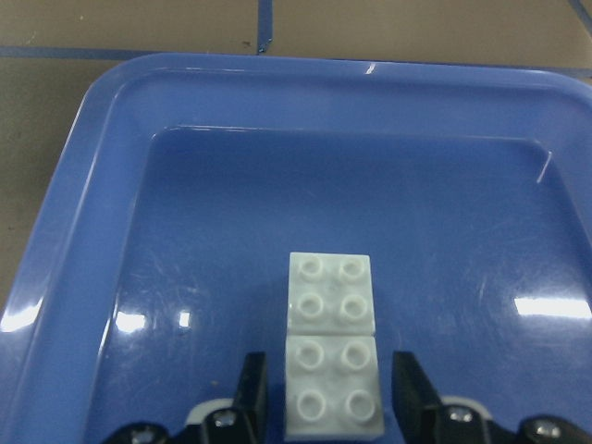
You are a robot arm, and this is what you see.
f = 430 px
depth of the spot at x=62, y=289
Answer:
Depth: 0.153 m.
Work out how far the spot at x=471, y=353 is from the camera's viewpoint.
Answer:
0.172 m, roughly.
From where the camera sits, does the spot at x=274, y=175 lie nearer than the spot at x=499, y=310?
Answer:
no
How much farther than the spot at x=241, y=410 is the spot at x=243, y=271 from the camera?
Answer:
About 0.071 m.
Distance of the spot at x=348, y=223 from the lens?
Answer:
It's about 0.203 m away.
how far apart the spot at x=241, y=410 and the spot at x=499, y=310
Answer:
Somewhere around 0.122 m.
